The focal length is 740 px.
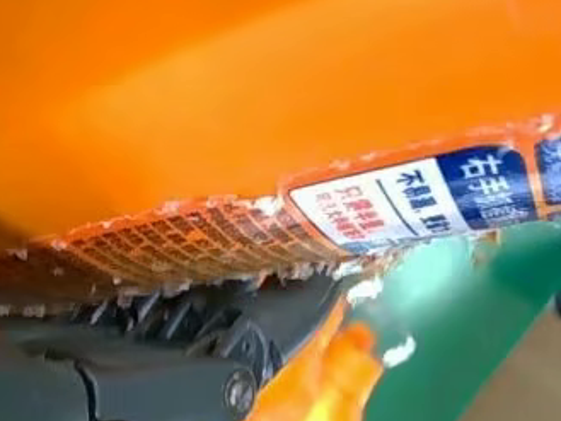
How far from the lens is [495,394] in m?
0.78

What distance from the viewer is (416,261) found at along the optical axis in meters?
0.56

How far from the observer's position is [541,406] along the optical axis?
30.15 inches

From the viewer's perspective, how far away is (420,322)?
2.009 ft

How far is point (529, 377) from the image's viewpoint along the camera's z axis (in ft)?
2.56
